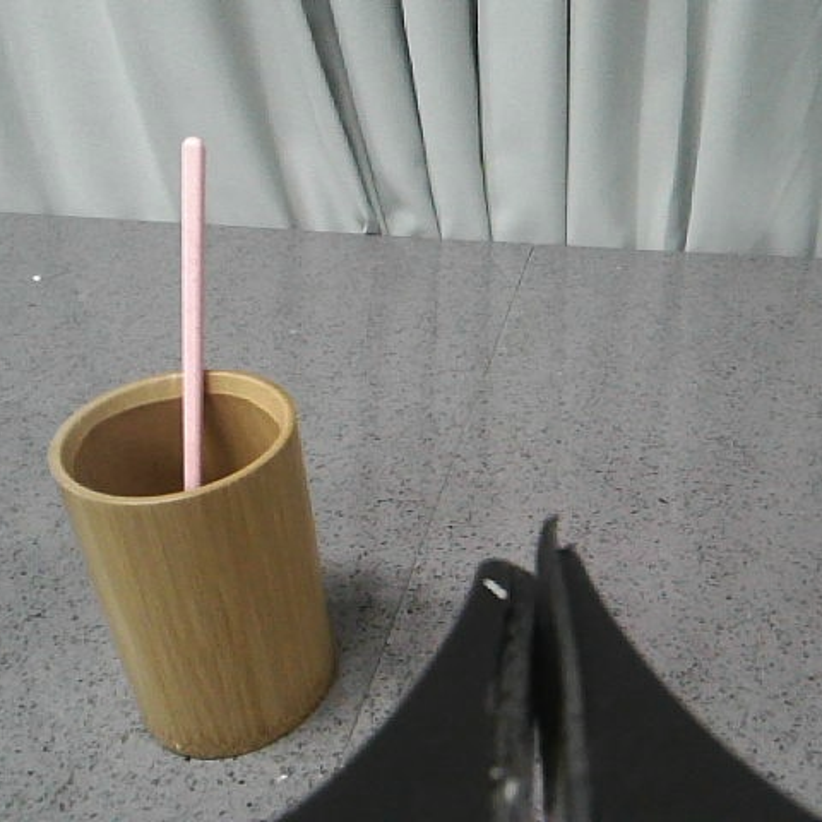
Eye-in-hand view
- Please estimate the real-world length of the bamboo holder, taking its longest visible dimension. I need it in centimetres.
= 14.9
